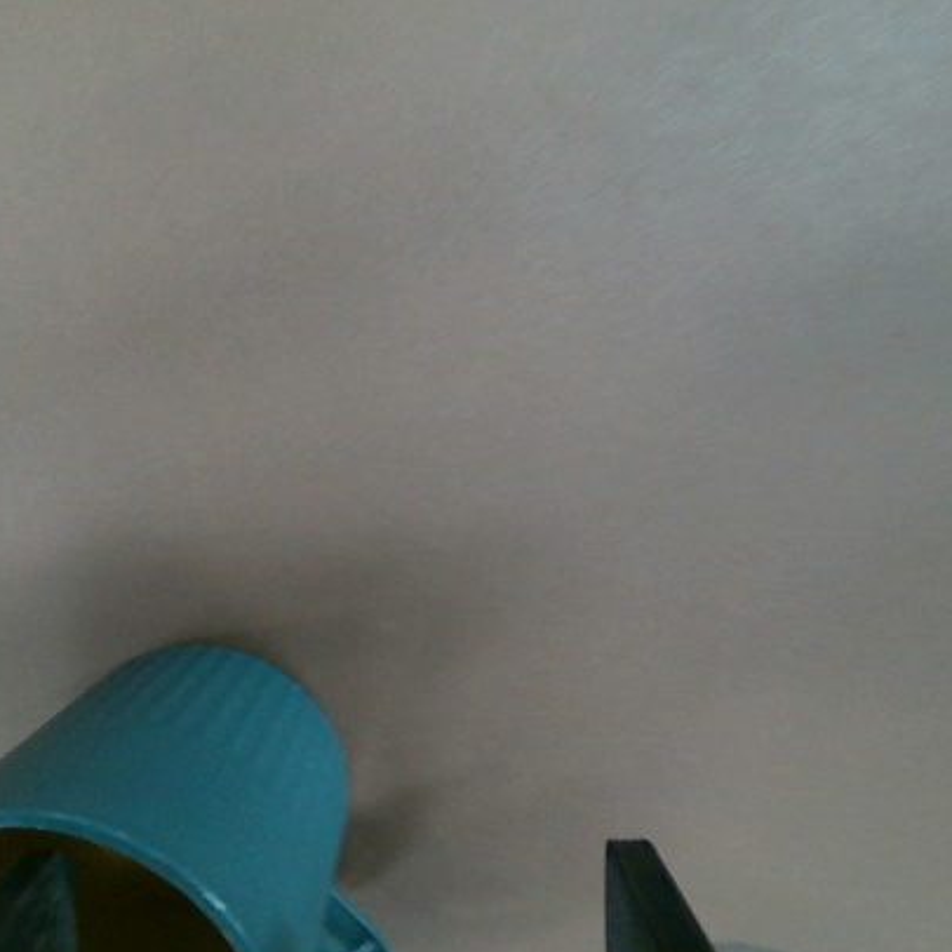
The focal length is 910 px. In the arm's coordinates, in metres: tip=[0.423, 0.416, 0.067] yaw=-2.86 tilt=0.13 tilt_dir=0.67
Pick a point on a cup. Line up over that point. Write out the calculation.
Cup: pixel (151, 845)
Spot straight below the gripper: (386, 721)
Offset right in the picture: about -0.025 m
Offset up in the picture: about 0.015 m, ignoring height (the point only appears below the landing spot because of the viewpoint)
Picture right, in the arm's axes = (cos(yaw), sin(yaw)) = (cos(-2.86), sin(-2.86)) = (-0.961, -0.278)
Picture up, in the arm's axes = (-sin(yaw), cos(yaw)) = (0.278, -0.961)
Move = offset right * picture right + offset up * picture up = -0.025 * (-0.961, -0.278) + 0.015 * (0.278, -0.961) = (0.028, -0.007) m
Goal = tip + move = (0.423, 0.416) + (0.028, -0.007) = (0.451, 0.409) m
Distance to move = sqrt(0.028^2 + (-0.007)^2) = 0.029 m
Lined up to begin with (within 0.02 m)? 0.029 >= 0.02, so no
